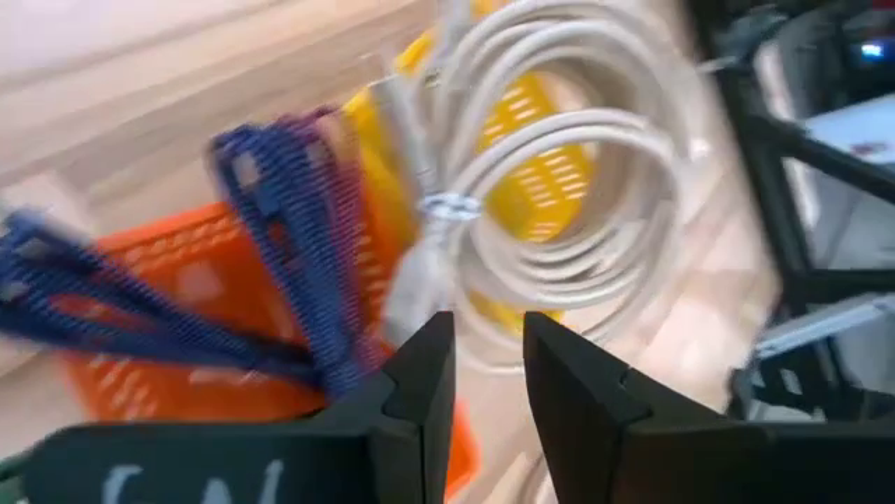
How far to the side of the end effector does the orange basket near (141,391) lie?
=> About 133 millimeters left.
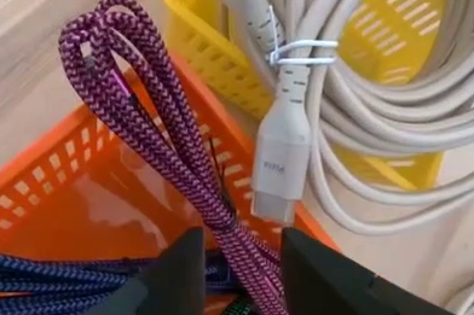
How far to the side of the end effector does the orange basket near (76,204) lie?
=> About 70 millimeters left.
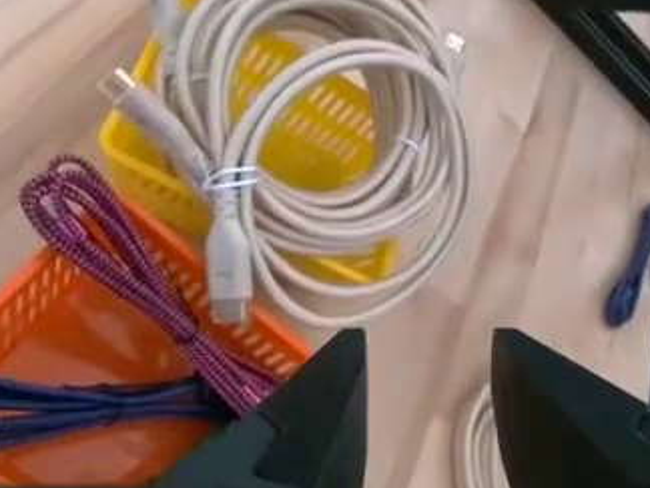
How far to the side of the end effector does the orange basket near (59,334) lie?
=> About 151 millimeters left.
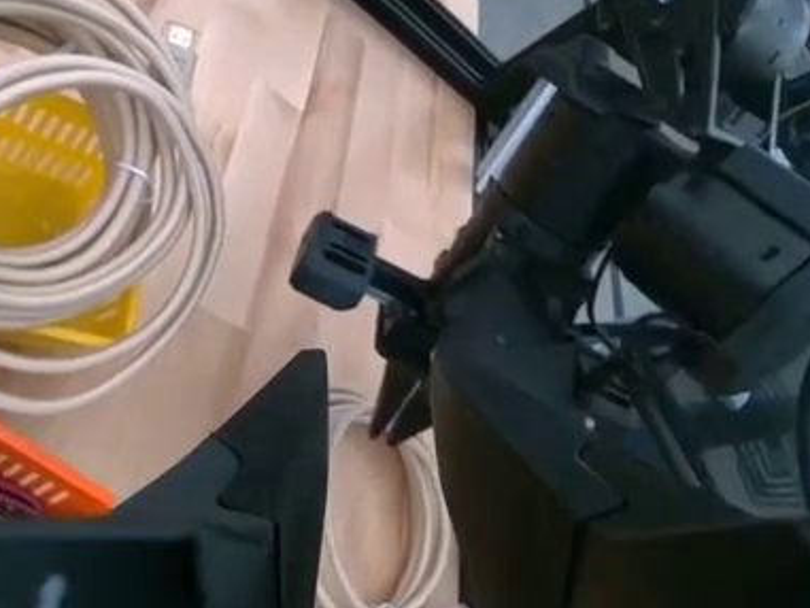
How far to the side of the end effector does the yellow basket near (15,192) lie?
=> About 163 millimeters left.
